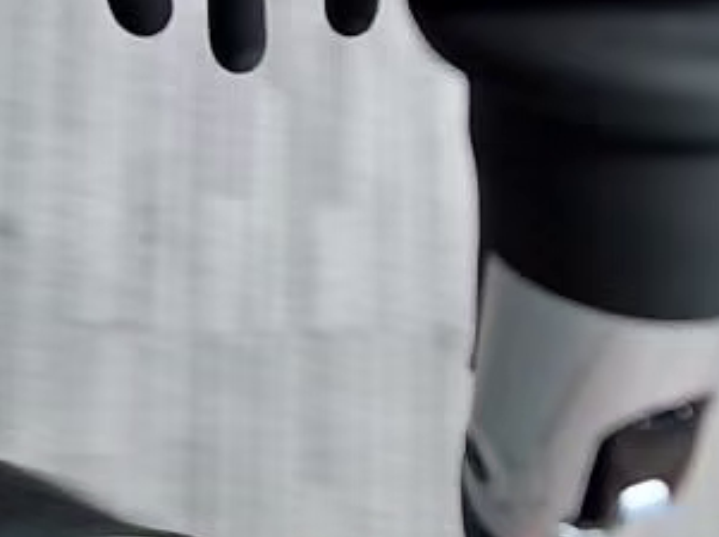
Question: Is the camera more than 6 inches away from pixel column 631, row 457? True or false?
Answer: False.

Question: how far is pixel column 631, row 457 from pixel column 684, row 349 in real life
Use inches.
Answer: 0.6 inches.

Question: What is the distance between pixel column 586, row 516 and pixel column 610, row 335, measured point to point (inches)?
Answer: 1.0 inches.

Question: Give me the range from the camera to pixel column 347, row 328. Use inches.
Answer: 24.6 inches.

